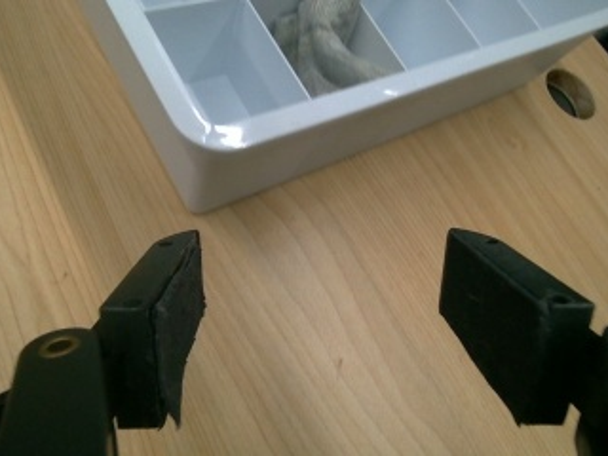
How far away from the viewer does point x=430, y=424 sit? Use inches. 8.0 inches
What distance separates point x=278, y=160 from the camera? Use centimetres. 18.5 centimetres
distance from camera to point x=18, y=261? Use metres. 0.168 metres
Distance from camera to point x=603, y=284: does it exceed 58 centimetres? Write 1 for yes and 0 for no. 0
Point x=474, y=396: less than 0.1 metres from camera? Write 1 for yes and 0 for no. 0
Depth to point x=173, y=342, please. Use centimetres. 7.4 centimetres
